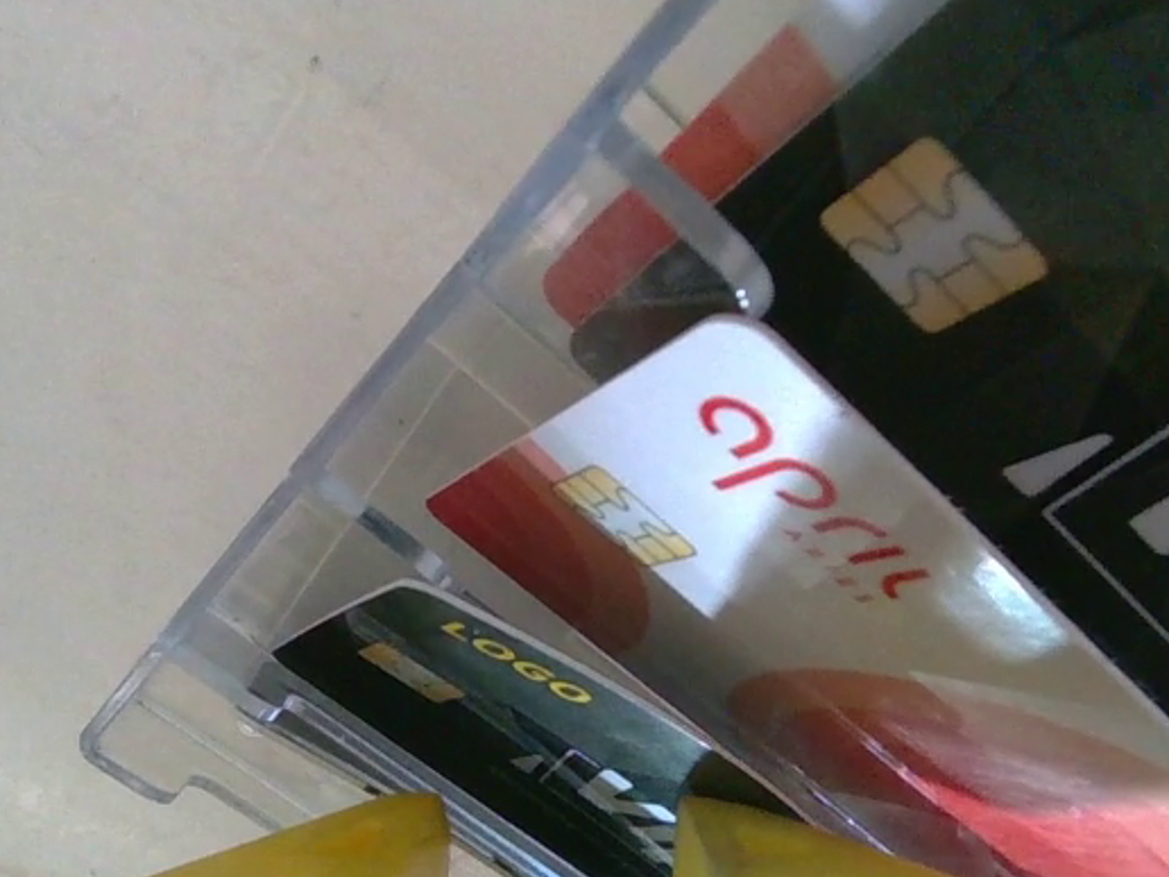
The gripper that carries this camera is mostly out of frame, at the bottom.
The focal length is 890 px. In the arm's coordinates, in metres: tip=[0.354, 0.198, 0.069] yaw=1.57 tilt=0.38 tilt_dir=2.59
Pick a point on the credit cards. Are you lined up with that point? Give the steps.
Credit cards: at (800, 495)
Going straight down, the gripper lands at: (544, 801)
Gap right in the image ≈ 0.008 m
Gap up in the image ≈ 0.040 m
Image right, in the arm's axes = (cos(yaw), sin(yaw)) = (cos(1.57), sin(1.57)) = (0.001, 1.000)
Image up, in the arm's axes = (-sin(yaw), cos(yaw)) = (-1.000, 0.001)
Move = gap right × image right + gap up × image up = 0.008 × (0.001, 1.000) + 0.040 × (-1.000, 0.001) = (-0.040, 0.008) m
Goal = tip + move = (0.354, 0.198) + (-0.040, 0.008) = (0.314, 0.206) m
Distance to move = √((-0.040)² + 0.008²) = 0.041 m
Lined up (within 0.02 m)? 0.041 ≥ 0.02, so no
